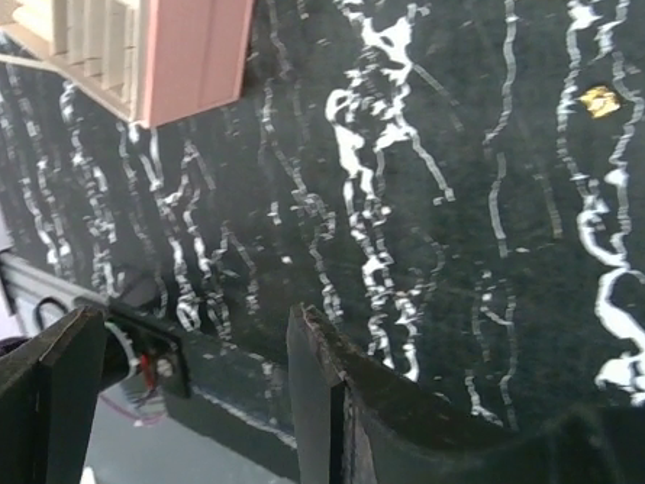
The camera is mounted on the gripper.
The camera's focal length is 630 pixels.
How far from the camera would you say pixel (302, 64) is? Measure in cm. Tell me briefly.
Maybe 37.4 cm.
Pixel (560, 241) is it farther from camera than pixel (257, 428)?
no
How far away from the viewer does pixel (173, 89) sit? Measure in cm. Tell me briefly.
Estimated at 36.1 cm.
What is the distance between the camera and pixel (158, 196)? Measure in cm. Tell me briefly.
52.0 cm from the camera.
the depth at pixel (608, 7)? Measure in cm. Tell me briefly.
Roughly 26.9 cm.
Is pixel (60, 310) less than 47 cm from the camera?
no
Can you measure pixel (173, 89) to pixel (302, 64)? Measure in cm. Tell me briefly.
Just about 7.7 cm.
